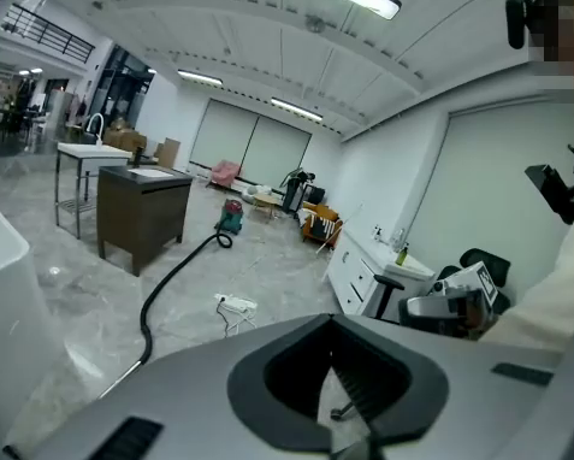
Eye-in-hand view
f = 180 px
- depth at the point at column 176, row 222 (feet): 5.9
- d_depth(the point at column 268, row 140, the point at column 362, row 83) (feet): 9.8
- the point at column 409, row 269 depth (from camera) (feet): 3.6
- the point at column 307, row 94 vs the point at column 195, row 258 farther: point at column 307, row 94
